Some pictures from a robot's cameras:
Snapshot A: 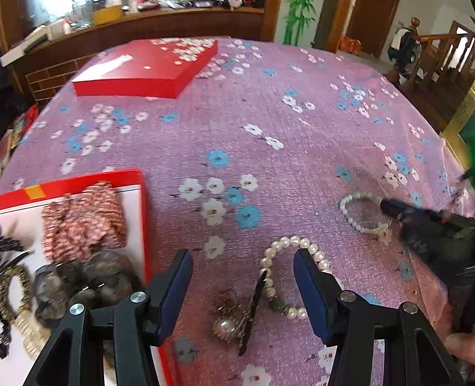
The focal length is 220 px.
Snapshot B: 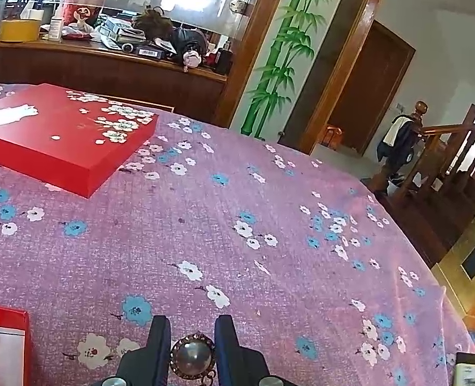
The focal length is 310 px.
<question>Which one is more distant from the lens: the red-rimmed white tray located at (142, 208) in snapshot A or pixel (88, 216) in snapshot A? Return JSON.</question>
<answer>{"answer": "red-rimmed white tray located at (142, 208) in snapshot A"}</answer>
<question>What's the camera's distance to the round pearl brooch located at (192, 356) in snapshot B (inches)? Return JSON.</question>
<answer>{"answer_in": 4.3}</answer>
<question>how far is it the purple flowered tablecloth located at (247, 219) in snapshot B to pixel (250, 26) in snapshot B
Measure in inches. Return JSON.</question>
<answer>{"answer_in": 21.2}</answer>
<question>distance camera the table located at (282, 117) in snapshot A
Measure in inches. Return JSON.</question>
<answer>{"answer_in": 12.1}</answer>
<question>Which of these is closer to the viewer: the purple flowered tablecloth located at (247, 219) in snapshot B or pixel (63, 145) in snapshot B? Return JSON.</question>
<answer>{"answer": "pixel (63, 145) in snapshot B"}</answer>
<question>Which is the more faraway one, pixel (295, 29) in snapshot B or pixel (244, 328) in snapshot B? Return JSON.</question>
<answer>{"answer": "pixel (295, 29) in snapshot B"}</answer>
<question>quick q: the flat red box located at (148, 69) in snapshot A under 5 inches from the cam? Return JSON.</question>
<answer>{"answer": false}</answer>
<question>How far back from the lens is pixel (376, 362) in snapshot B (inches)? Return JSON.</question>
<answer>{"answer_in": 10.7}</answer>
